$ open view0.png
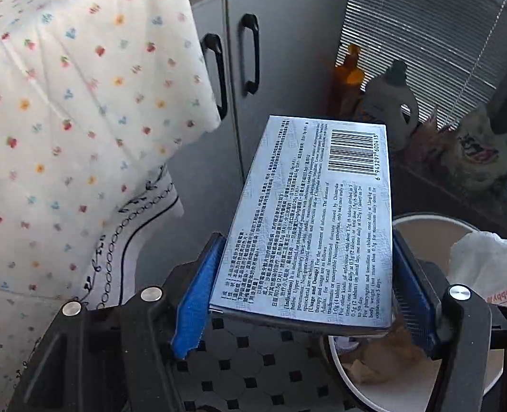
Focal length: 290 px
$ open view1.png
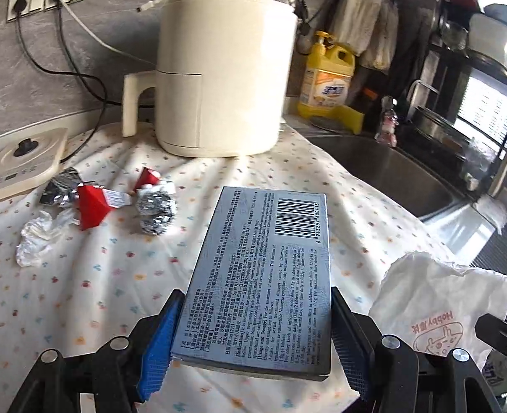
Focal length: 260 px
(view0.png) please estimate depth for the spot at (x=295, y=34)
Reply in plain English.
Close to 0.392m.
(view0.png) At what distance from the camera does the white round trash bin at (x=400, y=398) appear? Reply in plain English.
Close to 0.292m.
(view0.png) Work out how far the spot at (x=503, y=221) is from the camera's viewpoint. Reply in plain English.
About 0.592m.
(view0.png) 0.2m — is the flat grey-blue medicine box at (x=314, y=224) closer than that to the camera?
Yep.
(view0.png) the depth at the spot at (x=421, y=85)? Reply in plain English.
0.605m or so.
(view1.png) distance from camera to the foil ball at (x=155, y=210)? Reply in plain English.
About 0.241m from the camera.
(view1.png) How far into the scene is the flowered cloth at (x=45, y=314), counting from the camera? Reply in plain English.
Somewhere near 0.153m.
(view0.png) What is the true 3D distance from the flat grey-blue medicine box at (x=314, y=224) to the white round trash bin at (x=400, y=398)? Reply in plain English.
The distance is about 0.351m.
